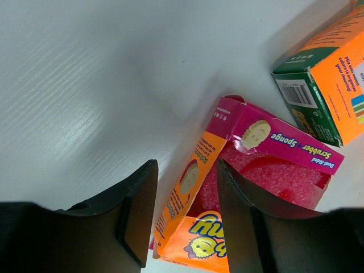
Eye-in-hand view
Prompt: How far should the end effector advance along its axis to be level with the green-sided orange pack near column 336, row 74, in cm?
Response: 4.8 cm

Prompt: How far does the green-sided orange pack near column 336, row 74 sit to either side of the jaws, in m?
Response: 0.101 m to the right

